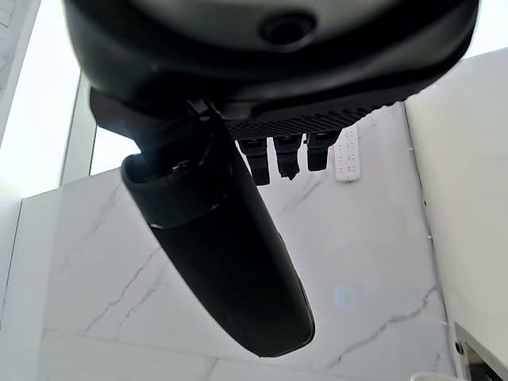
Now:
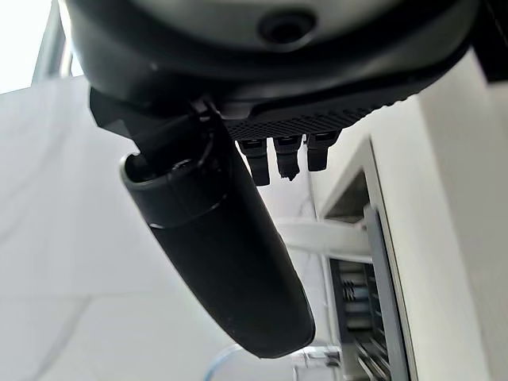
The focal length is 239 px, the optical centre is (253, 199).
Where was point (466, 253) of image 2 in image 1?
out of view
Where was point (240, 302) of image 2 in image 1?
on the gripper
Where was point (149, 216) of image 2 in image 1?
on the gripper
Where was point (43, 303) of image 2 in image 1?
[178, 355]
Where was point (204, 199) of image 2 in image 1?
on the gripper
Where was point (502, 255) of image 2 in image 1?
out of view
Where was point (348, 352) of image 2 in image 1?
out of view
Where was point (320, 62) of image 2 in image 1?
on the gripper
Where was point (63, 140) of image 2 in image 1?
hidden
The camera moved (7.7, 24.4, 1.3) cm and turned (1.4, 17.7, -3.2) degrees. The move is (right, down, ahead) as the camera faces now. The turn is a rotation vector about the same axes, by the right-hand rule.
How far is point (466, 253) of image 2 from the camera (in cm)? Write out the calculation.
Match in image 1: out of view, so can't triangulate
Depth by eye ≈ 12.6 cm
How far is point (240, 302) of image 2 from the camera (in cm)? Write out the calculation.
Match in image 1: it moves with the camera, so can't triangulate
Depth by eye ≈ 6.8 cm
